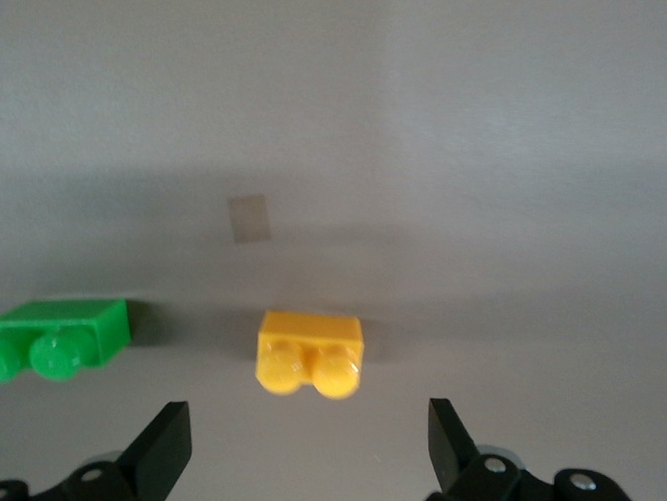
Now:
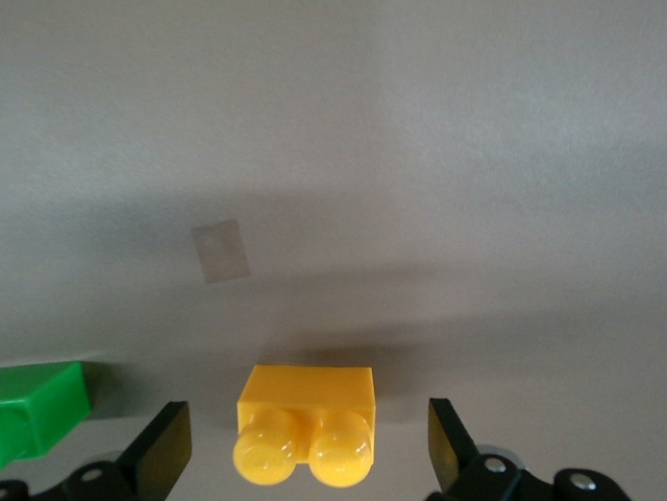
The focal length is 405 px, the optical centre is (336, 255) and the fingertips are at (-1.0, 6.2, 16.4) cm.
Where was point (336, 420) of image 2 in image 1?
[332, 351]
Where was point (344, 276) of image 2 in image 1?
[345, 246]
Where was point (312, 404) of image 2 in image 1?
[314, 339]
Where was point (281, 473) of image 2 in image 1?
[293, 386]
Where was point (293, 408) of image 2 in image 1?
[299, 341]
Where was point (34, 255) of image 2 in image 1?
[97, 209]
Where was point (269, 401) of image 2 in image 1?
[281, 334]
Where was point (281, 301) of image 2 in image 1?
[294, 261]
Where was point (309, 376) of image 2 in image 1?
[310, 321]
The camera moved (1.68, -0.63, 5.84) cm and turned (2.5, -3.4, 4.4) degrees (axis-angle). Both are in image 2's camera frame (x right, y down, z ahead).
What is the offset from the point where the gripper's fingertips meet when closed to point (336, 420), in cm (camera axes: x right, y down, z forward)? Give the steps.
In image 1: (332, 351)
Lens distortion: small
Without the rotation = (332, 351) rotated by (-2.5, 3.4, -4.4) degrees = (364, 369)
Disparity in y = 369 - 420 = -51 px
Pixels from centre = 369 - 255 = 114 px
Depth = (focal length * move down - pixels from centre * move ahead) / disparity = (405 * (-0.63) - 114 * 5.84) / (-51) = (-255.15 - 665.76) / (-51) = -920.91 / (-51) = 18.1 cm
Right of the camera = (x - centre x) * depth / focal length = (336 - 336) * 18.1 / 405 = 0.0 cm
Down from the camera = (y - centre y) * depth / focal length = (420 - 255) * 18.1 / 405 = 7.4 cm
Offset = (right, down, depth) - fingertips = (0.0, 7.4, 18.1) - (-1.0, 6.2, 16.4) = (1.0, 1.2, 1.7) cm
Would closing now pinch that exact spot? no
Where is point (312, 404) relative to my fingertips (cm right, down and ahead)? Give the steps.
In image 1: (314, 339)
Lens distortion: small
Without the rotation = (314, 339) rotated by (-2.5, 3.4, -4.4) degrees = (345, 358)
Disparity in y = 358 - 404 = -46 px
Pixels from centre = 358 - 255 = 103 px
Depth = (focal length * move down - pixels from centre * move ahead) / disparity = (405 * (-0.63) - 103 * 5.84) / (-46) = (-255.15 - 601.52) / (-46) = -856.67 / (-46) = 18.6 cm
Right of the camera = (x - centre x) * depth / focal length = (312 - 336) * 18.6 / 405 = -1.1 cm
Down from the camera = (y - centre y) * depth / focal length = (404 - 255) * 18.6 / 405 = 6.8 cm
Offset = (right, down, depth) - fingertips = (-1.1, 6.8, 18.6) - (-1.0, 6.2, 16.4) = (-0.1, 0.6, 2.2) cm
Would closing now pinch that exact spot? no
